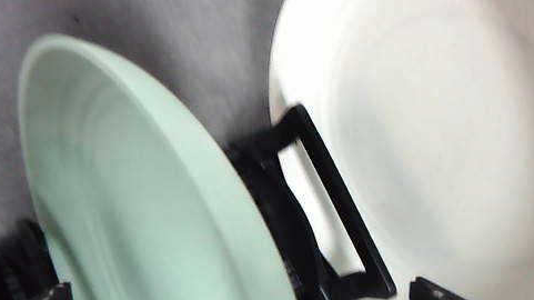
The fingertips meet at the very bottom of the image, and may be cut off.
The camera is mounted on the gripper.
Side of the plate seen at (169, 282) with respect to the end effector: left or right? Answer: From what I can see, left.
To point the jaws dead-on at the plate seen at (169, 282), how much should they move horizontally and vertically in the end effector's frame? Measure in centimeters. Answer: You'd move 3.2 cm to the left and 4.2 cm down.
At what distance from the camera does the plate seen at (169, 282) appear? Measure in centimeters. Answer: It's roughly 22.1 cm from the lens.
